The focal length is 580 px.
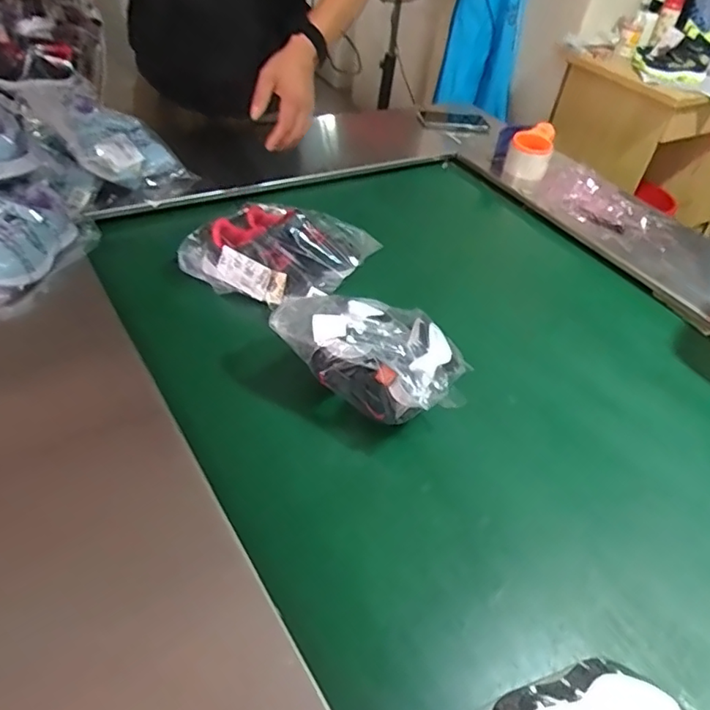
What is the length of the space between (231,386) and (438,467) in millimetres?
272

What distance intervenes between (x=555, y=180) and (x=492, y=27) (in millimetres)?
1266

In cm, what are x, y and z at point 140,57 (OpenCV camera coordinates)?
(-43.6, -60.6, 118.7)

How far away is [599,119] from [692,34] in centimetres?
34.1

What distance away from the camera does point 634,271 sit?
3.193 ft

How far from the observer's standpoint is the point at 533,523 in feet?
1.964

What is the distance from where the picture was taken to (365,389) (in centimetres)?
63.6

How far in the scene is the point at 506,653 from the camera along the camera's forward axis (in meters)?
0.500

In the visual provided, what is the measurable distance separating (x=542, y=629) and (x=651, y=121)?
173.2cm

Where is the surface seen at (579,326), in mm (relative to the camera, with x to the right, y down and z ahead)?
(337, -43, 850)

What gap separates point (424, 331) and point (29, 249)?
0.511 m

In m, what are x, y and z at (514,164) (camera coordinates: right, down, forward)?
(0.331, -0.394, 1.176)

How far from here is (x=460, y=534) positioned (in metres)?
0.582

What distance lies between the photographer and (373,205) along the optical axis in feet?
3.737

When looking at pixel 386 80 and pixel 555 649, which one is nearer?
pixel 555 649

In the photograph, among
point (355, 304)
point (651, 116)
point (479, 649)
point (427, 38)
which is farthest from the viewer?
point (427, 38)

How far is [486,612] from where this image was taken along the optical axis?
52.6cm

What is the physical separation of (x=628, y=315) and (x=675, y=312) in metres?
0.095

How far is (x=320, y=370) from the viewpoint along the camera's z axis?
2.124ft

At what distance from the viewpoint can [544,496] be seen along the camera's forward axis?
2.045 feet

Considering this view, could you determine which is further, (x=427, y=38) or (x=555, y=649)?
(x=427, y=38)

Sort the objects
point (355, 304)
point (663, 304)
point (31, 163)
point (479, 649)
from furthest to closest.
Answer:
point (663, 304)
point (31, 163)
point (355, 304)
point (479, 649)

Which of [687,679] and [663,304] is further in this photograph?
[663,304]
